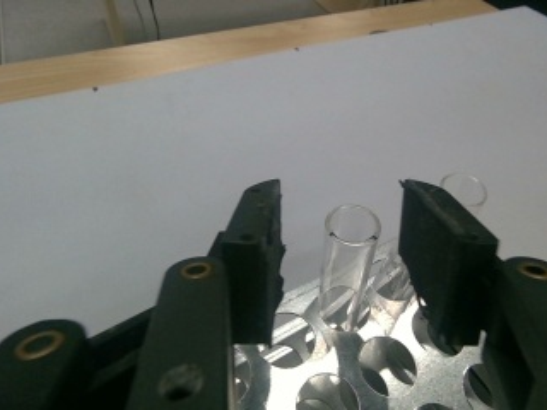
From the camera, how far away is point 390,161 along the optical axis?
0.937 feet

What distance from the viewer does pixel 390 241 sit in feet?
0.77

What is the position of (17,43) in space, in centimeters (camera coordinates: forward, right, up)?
(169.1, -110.8, 70.5)

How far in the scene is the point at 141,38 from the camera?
1.48 metres

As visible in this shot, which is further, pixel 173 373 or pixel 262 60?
pixel 262 60

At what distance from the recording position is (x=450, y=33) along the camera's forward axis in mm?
447

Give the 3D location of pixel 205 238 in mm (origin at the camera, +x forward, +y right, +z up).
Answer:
(231, -41, -20)

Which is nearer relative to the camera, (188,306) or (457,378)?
(188,306)

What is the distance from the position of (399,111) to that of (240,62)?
0.533 ft

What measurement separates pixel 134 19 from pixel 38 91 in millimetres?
1264

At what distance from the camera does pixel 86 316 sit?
0.645 feet

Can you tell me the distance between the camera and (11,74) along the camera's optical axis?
0.37m

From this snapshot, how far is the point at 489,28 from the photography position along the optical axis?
464 millimetres

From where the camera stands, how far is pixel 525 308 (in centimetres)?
5.8

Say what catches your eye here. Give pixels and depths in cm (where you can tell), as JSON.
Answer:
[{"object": "clear glass tube", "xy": [349, 248]}, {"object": "metal rack", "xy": [330, 339], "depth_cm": 17.9}]

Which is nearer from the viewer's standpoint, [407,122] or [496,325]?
[496,325]

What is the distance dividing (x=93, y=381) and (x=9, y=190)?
234mm

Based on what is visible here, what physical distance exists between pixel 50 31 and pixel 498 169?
6.778 feet
